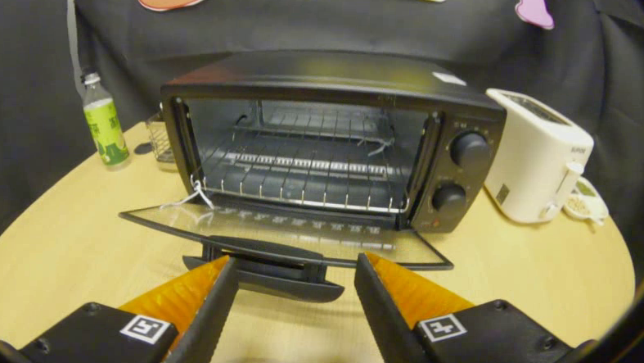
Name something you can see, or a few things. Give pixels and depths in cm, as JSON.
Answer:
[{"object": "round wooden table", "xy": [78, 251], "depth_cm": 23.3}]

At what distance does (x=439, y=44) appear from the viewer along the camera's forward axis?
1.608 feet

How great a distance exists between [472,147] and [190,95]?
262 millimetres

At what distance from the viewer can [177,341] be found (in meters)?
0.065

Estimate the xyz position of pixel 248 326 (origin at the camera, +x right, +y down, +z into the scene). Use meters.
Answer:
(-0.063, 0.154, 0.205)

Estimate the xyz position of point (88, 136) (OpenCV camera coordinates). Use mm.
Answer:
(-737, -150, 598)

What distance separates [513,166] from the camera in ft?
1.013

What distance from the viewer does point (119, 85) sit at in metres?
0.550

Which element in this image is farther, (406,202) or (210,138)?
(210,138)

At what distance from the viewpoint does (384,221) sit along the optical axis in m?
0.303

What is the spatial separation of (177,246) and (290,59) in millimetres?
303

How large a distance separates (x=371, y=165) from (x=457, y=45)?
0.428m

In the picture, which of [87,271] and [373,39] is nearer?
[87,271]

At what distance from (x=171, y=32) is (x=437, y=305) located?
0.722m

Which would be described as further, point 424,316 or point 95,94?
point 95,94

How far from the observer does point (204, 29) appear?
47.3cm

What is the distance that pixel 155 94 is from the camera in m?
0.566

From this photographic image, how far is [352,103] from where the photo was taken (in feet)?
0.689
